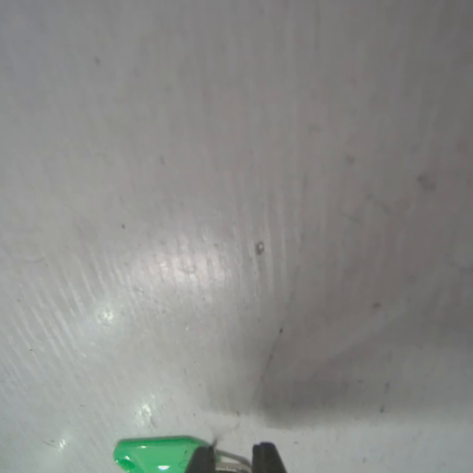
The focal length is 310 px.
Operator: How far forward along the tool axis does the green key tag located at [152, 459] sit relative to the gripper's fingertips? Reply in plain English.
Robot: Counting only the direction the gripper points, the green key tag located at [152, 459] is ahead of the jaw tips by 1.6 cm.
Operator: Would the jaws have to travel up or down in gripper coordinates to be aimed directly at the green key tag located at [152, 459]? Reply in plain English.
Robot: For pointing at the green key tag located at [152, 459], the required vertical shift in the gripper's frame is down.
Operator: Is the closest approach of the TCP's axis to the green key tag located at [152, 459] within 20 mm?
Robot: no
